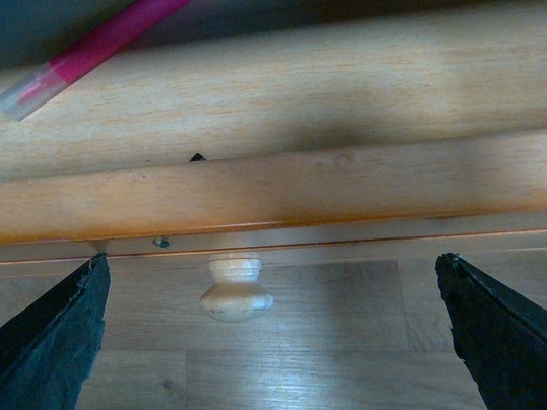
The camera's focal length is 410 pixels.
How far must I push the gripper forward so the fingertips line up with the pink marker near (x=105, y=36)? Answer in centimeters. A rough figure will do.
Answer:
14
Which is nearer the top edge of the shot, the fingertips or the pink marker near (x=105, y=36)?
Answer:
the pink marker near (x=105, y=36)
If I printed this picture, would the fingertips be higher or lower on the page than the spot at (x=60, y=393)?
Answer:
higher
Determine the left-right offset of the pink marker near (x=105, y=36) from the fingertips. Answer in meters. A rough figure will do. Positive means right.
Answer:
-0.08
